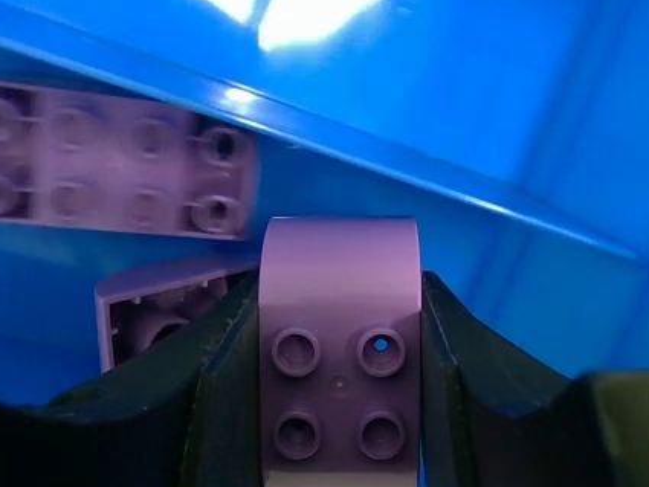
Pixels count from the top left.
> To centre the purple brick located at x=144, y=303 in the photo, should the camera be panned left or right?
left
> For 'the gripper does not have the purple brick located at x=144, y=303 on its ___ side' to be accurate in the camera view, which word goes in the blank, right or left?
right
